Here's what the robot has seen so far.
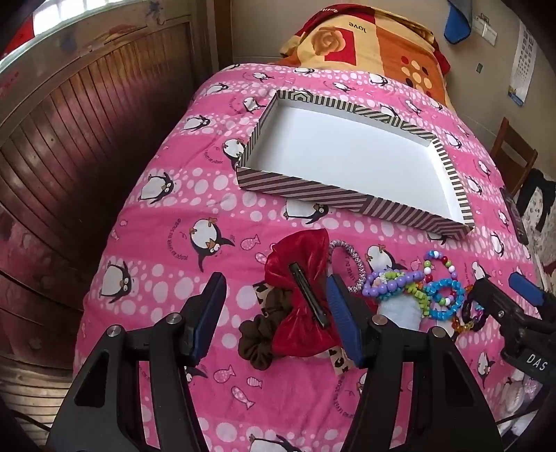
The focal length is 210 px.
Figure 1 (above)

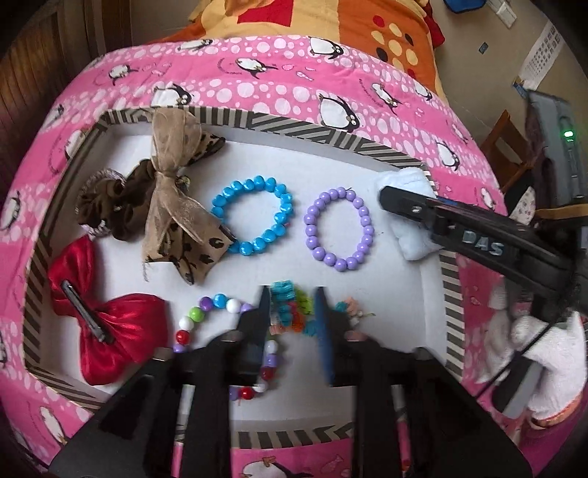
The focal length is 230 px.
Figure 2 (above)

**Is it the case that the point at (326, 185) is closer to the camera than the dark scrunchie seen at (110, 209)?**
no

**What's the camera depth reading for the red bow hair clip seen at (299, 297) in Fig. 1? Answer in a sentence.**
Relative to the camera, the red bow hair clip seen at (299, 297) in Fig. 1 sits at a depth of 15.4 centimeters.

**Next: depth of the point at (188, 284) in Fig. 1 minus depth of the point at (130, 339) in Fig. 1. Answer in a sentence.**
Compared with the point at (130, 339) in Fig. 1, the point at (188, 284) in Fig. 1 is farther from the lens by 12.9 centimeters.

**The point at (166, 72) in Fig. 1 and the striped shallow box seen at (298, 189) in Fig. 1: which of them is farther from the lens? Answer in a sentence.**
For the point at (166, 72) in Fig. 1 versus the striped shallow box seen at (298, 189) in Fig. 1, the deeper object is the point at (166, 72) in Fig. 1.

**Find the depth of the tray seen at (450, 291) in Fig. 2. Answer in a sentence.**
The scene depth at the tray seen at (450, 291) in Fig. 2 is 15.8 centimeters.

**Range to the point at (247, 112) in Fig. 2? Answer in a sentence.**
The point at (247, 112) in Fig. 2 has a depth from the camera of 16.1 centimeters.

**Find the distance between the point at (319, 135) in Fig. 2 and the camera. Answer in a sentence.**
Looking through the camera, the point at (319, 135) in Fig. 2 is about 18.3 centimeters away.

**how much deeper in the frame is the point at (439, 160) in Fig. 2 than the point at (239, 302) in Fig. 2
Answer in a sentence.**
Along the optical axis, the point at (439, 160) in Fig. 2 is offset behind the point at (239, 302) in Fig. 2 by 12.9 centimeters.

